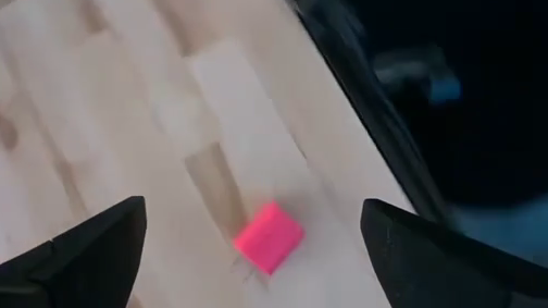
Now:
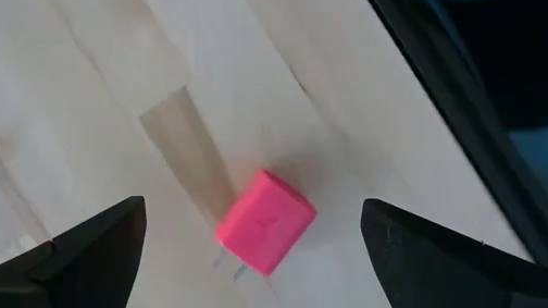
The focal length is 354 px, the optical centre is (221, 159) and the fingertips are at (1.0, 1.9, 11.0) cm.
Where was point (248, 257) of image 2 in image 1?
[257, 260]
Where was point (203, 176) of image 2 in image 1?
[225, 205]
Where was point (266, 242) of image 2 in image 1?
[271, 250]
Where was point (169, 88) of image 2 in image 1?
[206, 142]
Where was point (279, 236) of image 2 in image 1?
[281, 247]
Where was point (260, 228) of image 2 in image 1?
[267, 240]
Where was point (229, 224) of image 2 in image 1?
[245, 237]
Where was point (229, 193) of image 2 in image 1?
[243, 218]
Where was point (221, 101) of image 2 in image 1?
[242, 154]
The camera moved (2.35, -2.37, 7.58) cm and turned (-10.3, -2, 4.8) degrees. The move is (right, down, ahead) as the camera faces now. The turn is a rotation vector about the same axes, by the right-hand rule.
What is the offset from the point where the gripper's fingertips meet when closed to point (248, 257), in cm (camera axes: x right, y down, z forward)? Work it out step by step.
In image 1: (257, 260)
Lens distortion: small
Without the rotation = (257, 260) rotated by (10.3, 2, -4.8) degrees = (274, 190)
Parallax in y = 190 − 257 = -67 px
Pixels from centre = 190 − 159 = 31 px
Depth = (focal length × move down − pixels from centre × move ahead) / parallax = (354 × (-2.37) − 31 × 7.58) / (-67) = (-838.98 − 234.98) / (-67) = -1073.96 / (-67) = 16.0 cm
Right of the camera = (x − centre x) × depth / focal length = (248 − 221) × 16.0 / 354 = 1.2 cm
Down from the camera = (y − centre y) × depth / focal length = (257 − 159) × 16.0 / 354 = 4.4 cm
From the fingertips = (right, down, depth) − fingertips = (1.2, 4.4, 16.0) − (1.0, 1.9, 11.0) = (0.2, 2.5, 5.0) cm
Is that point where the fingertips would close? no
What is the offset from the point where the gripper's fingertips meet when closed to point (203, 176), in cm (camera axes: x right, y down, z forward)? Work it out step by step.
In image 1: (225, 205)
Lens distortion: small
Without the rotation = (225, 205) rotated by (10.3, 2, -4.8) degrees = (238, 140)
Parallax in y = 140 − 176 = -36 px
Pixels from centre = 140 − 159 = -19 px
Depth = (focal length × move down − pixels from centre × move ahead) / parallax = (354 × (-2.37) − (-19) × 7.58) / (-36) = (-838.98 − (-144.02)) / (-36) = -694.96 / (-36) = 19.3 cm
Right of the camera = (x − centre x) × depth / focal length = (203 − 221) × 19.3 / 354 = -1.0 cm
Down from the camera = (y − centre y) × depth / focal length = (176 − 159) × 19.3 / 354 = 0.9 cm
From the fingertips = (right, down, depth) − fingertips = (-1.0, 0.9, 19.3) − (1.0, 1.9, 11.0) = (-2.0, -1.0, 8.3) cm
Is that point where the fingertips would close? no
